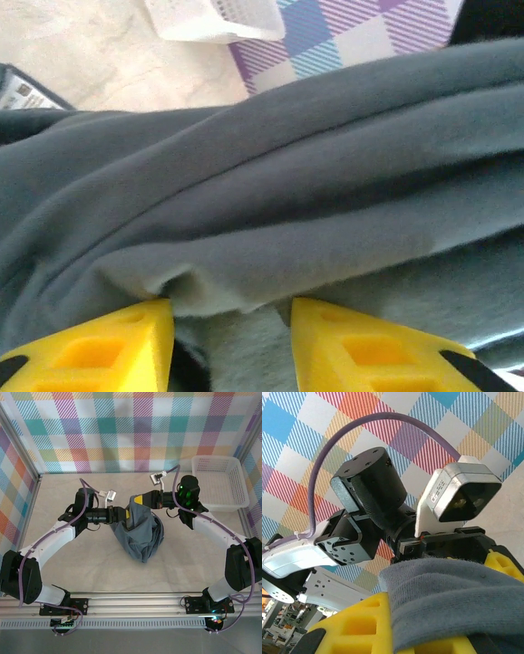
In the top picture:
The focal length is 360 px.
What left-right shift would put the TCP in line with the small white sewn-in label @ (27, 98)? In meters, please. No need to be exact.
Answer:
left by 0.15 meters
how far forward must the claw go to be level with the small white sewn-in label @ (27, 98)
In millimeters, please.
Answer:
roughly 192 millimeters
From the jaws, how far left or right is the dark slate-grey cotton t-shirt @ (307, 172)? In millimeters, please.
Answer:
right by 15 millimeters
